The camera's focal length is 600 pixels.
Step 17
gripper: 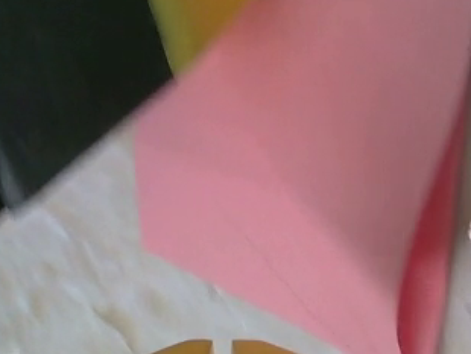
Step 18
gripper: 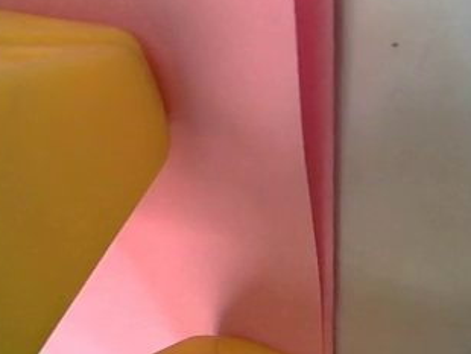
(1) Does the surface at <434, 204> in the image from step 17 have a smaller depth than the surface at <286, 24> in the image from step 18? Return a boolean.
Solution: false
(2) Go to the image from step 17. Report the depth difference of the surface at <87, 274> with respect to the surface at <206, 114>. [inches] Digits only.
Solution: 2.6
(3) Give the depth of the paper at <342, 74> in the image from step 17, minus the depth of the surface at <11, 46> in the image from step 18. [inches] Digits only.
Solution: 1.8
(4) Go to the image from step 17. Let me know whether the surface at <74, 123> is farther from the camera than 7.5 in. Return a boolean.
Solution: false
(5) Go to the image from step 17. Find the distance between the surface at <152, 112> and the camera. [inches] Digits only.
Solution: 6.2
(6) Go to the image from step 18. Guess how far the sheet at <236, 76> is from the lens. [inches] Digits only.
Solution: 2.8
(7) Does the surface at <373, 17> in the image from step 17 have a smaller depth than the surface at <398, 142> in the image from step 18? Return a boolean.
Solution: false
